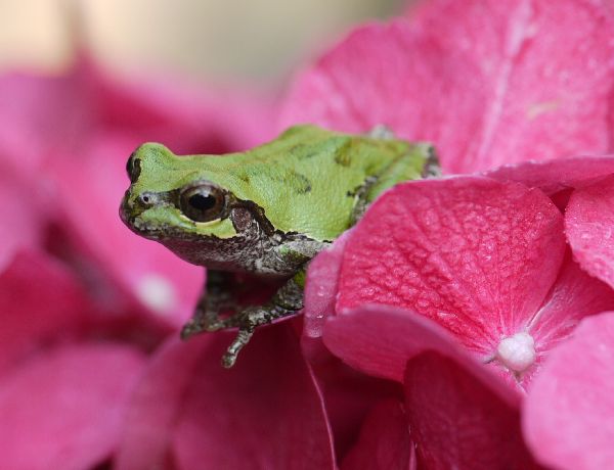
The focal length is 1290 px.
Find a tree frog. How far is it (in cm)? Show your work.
Position in the image: (261, 210)
Opposite edges: (141, 235), (433, 152)
Size in pixels = sqrt((433 - 141)^2 + (235 - 152)^2) = 304 px
Physical size: about 2.6 cm
Depth = focal length * physical size / size in pixels = 1290 * 2.6 / 304 = 11.0 cm
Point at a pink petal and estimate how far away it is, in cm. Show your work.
Position in the image: (456, 256)
Opposite edges: (344, 256), (563, 252)
Size in pixels = sqrt((563 - 344)^2 + (256 - 252)^2) = 219 px
Physical size: about 1.6 cm
Depth = focal length * physical size / size in pixels = 1290 * 1.6 / 219 = 9.4 cm
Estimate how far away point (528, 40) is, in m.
0.117
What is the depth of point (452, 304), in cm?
9.6
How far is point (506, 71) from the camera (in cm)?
11.8
